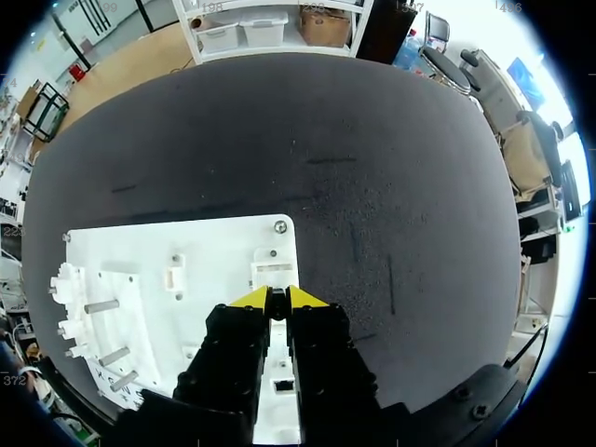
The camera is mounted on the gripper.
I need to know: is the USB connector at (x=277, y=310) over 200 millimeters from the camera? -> No.
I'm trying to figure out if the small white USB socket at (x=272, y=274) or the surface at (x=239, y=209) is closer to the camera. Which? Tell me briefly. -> The small white USB socket at (x=272, y=274), it seems.
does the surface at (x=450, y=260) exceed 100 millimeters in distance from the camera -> Yes.
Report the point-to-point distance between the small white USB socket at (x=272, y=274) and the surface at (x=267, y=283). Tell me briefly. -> 7 millimeters
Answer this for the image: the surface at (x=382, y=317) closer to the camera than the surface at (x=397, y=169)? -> Yes.
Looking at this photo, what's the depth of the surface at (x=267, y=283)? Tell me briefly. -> It's 118 millimeters away.
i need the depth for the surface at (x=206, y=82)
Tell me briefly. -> It's 183 millimeters away.
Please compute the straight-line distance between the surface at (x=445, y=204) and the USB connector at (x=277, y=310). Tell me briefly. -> I'd say 203 millimeters.
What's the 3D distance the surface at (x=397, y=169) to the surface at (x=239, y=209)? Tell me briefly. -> Best guess: 152 millimeters.
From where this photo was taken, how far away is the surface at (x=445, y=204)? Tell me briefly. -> Roughly 165 millimeters from the viewpoint.
